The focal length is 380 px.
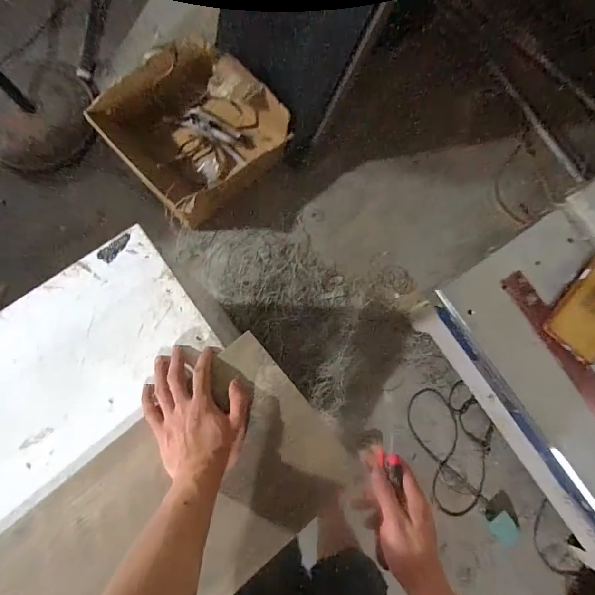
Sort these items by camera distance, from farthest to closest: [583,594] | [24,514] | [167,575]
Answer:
[583,594] > [24,514] > [167,575]

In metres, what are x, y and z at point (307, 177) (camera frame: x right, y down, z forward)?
(0.035, -0.430, 1.358)

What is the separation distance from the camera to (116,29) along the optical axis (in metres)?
1.41

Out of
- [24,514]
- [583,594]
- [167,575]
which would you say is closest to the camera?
[167,575]

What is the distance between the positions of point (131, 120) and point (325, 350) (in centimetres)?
100.9

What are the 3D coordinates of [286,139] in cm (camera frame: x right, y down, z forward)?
(-3.8, -53.8, 129.1)

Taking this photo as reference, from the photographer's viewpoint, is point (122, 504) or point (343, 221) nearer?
point (122, 504)

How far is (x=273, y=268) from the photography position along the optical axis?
1326mm

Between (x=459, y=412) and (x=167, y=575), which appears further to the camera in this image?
(x=459, y=412)

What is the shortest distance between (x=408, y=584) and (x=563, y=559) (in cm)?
121.6

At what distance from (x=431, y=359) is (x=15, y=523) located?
1.22 m

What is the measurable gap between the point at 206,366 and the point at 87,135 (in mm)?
1382

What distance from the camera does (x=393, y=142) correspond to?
128.7 centimetres

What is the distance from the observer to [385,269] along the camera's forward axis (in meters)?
1.40

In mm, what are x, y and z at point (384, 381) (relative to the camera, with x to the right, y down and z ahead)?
(309, 299, 1344)

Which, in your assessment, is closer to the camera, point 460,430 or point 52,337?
point 52,337

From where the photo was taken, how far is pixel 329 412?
4.184 feet

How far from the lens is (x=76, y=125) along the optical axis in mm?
1429

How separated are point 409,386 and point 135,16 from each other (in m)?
1.67

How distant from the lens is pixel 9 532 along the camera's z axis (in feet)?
1.52

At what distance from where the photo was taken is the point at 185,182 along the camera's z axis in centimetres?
137.8

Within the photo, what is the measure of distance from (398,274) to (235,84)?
851mm

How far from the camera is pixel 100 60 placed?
1.45m
